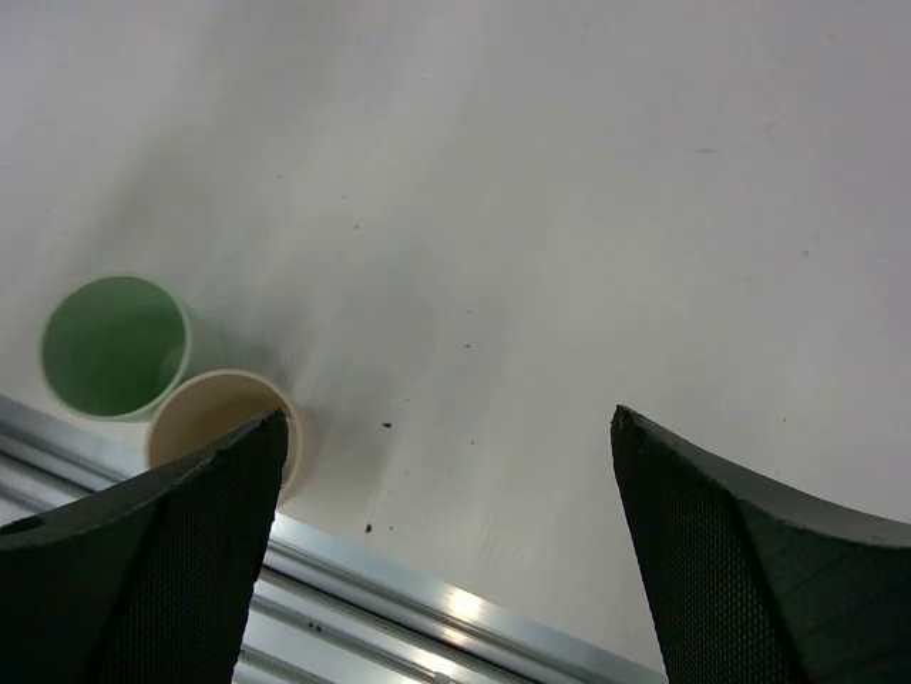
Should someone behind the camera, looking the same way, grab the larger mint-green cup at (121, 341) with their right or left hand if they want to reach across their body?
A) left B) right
B)
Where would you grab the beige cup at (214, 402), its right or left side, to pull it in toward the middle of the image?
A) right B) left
A)
